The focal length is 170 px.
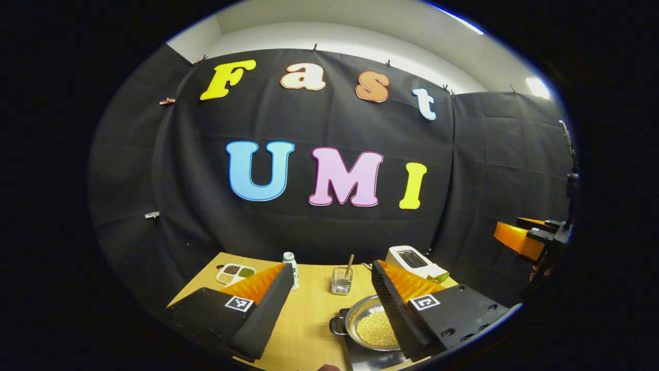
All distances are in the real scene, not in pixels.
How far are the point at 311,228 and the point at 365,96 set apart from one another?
0.859 m

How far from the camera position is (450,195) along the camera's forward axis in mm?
901

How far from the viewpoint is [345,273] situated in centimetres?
55.5

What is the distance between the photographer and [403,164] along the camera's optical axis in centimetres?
83.5

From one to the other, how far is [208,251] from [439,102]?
1.890 meters

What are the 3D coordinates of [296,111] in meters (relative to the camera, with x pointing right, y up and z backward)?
(-0.157, 0.429, -0.718)

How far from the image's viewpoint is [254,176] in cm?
71.6

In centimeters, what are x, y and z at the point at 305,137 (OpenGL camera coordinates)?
(-11.0, 27.3, -74.1)

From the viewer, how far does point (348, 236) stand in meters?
0.827

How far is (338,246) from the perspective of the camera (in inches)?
32.54

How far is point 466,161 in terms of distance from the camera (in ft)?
2.695

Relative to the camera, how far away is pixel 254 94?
664mm

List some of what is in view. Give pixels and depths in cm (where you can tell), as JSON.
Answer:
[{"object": "spoon", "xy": [349, 265], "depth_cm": 55.8}, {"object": "steel pot", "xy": [374, 326]}, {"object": "small bottle", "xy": [296, 280]}, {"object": "dark induction cooktop", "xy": [368, 358]}, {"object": "wooden table", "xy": [309, 319]}]

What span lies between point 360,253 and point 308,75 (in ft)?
3.791

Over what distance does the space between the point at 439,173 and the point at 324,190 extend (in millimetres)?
752

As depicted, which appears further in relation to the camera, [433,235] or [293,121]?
[433,235]
